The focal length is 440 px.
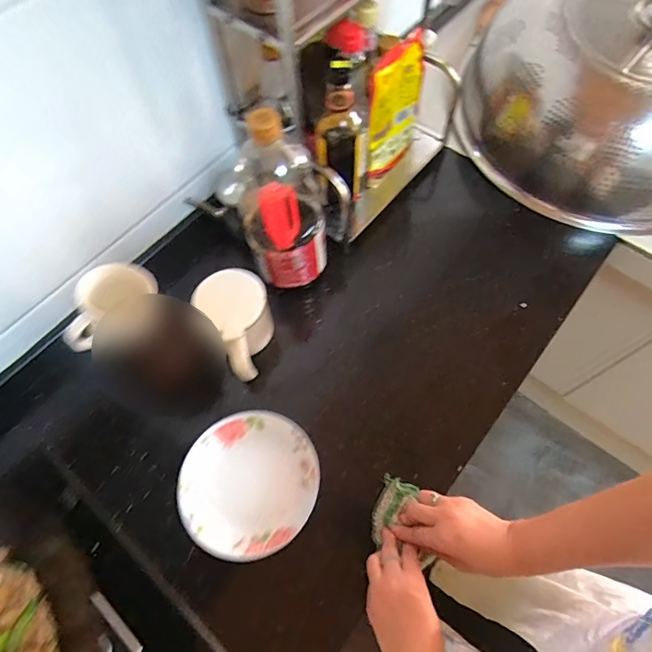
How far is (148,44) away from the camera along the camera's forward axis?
0.52 m

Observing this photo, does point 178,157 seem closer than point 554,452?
Yes

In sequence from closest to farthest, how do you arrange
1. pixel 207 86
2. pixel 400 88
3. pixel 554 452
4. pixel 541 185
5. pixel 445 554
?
pixel 445 554
pixel 207 86
pixel 400 88
pixel 541 185
pixel 554 452

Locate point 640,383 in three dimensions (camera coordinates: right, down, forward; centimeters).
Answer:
(73.6, 13.5, 102.9)

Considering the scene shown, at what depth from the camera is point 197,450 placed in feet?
1.97

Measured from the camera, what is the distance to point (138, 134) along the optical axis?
0.59 m

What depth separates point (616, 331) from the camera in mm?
931

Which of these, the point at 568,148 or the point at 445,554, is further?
the point at 568,148

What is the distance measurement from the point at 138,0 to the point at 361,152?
1.201 feet

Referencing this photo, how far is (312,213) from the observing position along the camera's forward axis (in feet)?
2.10

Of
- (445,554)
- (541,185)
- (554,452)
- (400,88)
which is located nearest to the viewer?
(445,554)

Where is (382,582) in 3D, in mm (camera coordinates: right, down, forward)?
(63, 284, 488)

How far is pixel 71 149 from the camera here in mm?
582

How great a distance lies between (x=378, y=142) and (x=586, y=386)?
0.85m

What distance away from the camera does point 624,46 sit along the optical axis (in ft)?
2.19

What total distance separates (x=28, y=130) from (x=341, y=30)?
1.438ft

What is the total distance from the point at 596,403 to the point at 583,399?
3.2cm

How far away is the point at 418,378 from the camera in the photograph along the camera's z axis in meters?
0.69

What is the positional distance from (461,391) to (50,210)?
0.66 metres

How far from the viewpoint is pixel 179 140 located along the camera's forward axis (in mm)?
643

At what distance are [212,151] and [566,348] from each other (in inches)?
35.53

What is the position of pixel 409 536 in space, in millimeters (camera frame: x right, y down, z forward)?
(102, 256, 536)

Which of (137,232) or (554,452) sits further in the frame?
(554,452)
